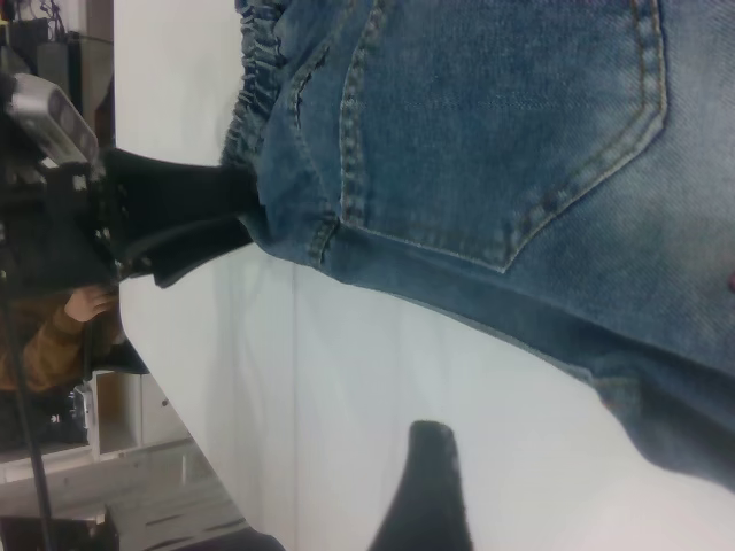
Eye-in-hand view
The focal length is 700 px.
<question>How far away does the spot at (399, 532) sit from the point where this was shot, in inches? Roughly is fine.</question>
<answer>Estimated at 3 in.</answer>
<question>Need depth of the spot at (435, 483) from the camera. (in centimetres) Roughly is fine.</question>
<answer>The camera is 10 cm from the spot at (435, 483).</answer>
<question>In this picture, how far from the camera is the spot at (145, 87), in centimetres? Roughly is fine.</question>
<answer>About 69 cm.</answer>
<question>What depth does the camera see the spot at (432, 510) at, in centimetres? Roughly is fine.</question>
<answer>The camera is 9 cm from the spot at (432, 510).</answer>
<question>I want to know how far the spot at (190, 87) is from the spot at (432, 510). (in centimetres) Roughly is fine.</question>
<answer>55 cm</answer>
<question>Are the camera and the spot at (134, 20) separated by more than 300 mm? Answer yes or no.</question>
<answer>yes</answer>
